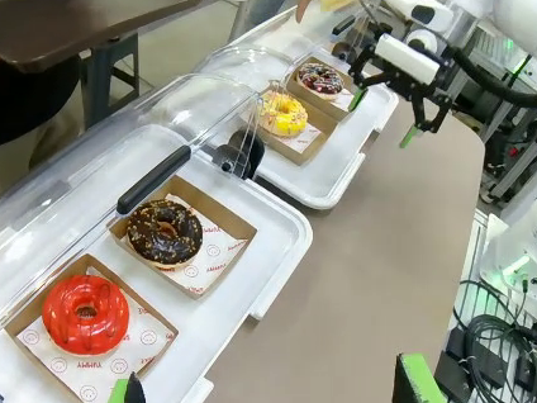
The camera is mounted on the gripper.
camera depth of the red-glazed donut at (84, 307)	49.7 cm
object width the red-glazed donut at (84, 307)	9.5 cm
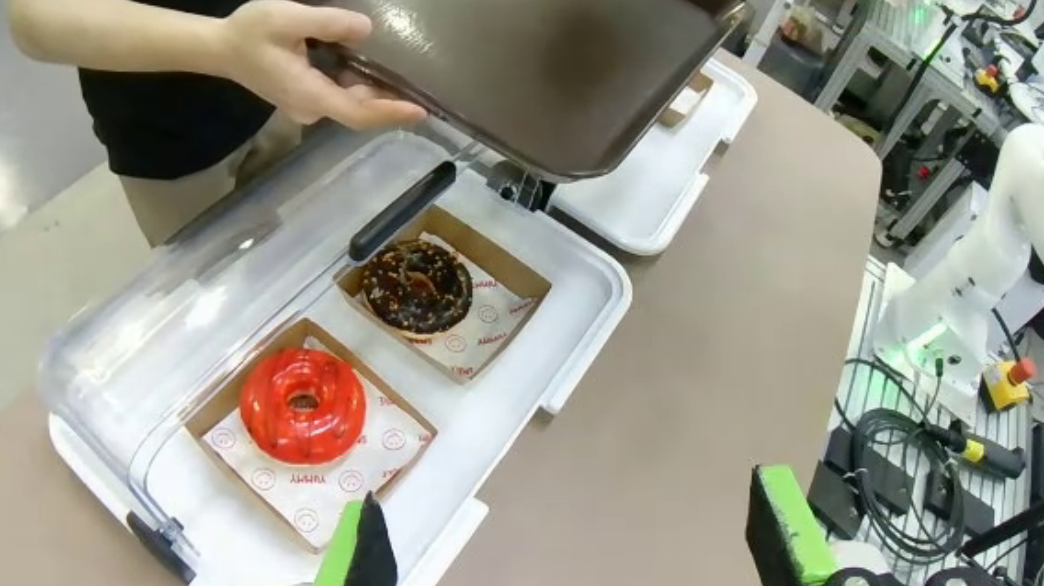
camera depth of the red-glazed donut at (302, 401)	49.7 cm
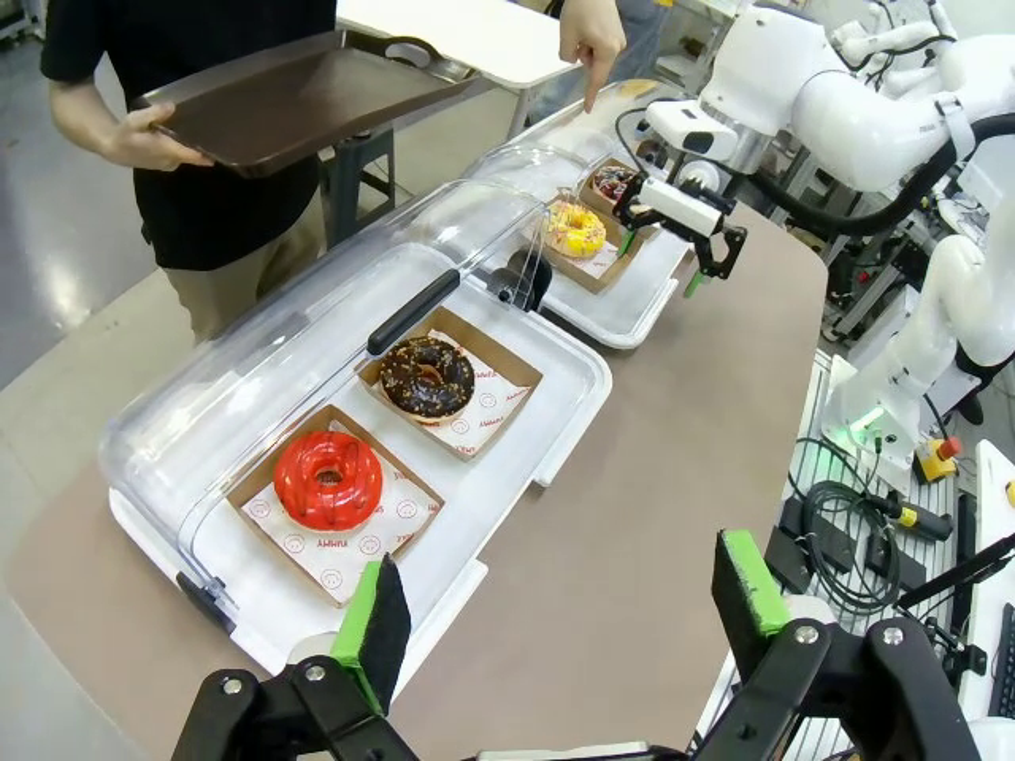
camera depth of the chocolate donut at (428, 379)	58.9 cm
